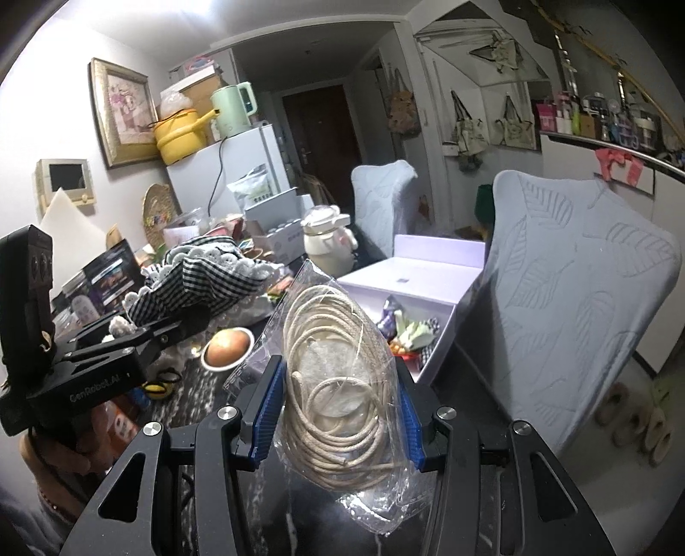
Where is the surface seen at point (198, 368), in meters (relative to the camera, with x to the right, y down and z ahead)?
(-0.268, 0.148, 0.445)

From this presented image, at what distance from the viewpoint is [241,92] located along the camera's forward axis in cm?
85.0

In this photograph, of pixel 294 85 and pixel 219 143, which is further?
pixel 294 85

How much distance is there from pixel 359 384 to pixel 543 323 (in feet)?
1.56

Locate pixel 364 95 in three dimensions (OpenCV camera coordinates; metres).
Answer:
(0.349, -2.591, 2.748)

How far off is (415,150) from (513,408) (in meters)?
2.16

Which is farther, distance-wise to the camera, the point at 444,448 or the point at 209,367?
the point at 209,367

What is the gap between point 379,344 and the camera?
0.383 ft

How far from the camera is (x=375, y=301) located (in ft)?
1.45

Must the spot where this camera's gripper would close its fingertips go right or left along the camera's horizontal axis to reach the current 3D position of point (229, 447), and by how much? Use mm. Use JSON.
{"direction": "left", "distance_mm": 34}

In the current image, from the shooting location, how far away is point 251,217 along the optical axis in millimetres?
689

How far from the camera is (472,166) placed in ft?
5.67

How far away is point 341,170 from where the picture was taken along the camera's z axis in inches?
142.60

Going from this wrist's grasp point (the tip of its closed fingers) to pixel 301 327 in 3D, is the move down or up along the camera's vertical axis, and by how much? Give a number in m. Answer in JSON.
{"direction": "up", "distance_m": 0.020}

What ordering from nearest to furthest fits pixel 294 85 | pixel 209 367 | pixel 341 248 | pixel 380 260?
pixel 209 367
pixel 341 248
pixel 380 260
pixel 294 85

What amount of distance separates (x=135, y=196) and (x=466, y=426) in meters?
1.14

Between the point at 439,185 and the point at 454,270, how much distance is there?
1.65 meters

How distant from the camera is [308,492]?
227 mm

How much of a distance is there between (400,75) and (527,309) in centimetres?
221.6

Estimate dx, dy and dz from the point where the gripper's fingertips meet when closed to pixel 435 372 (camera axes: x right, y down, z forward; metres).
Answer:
(0.127, 0.069, 0.189)

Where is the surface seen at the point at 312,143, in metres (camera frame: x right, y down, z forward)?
(-0.361, -2.170, 3.390)

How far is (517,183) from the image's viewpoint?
1.387ft

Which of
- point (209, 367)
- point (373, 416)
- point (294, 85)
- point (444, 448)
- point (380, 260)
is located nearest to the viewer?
point (444, 448)

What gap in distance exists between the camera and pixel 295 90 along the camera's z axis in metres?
2.94

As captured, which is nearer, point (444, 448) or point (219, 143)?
point (444, 448)

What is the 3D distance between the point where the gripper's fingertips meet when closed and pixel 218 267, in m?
0.09

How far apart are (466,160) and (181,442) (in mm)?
2222
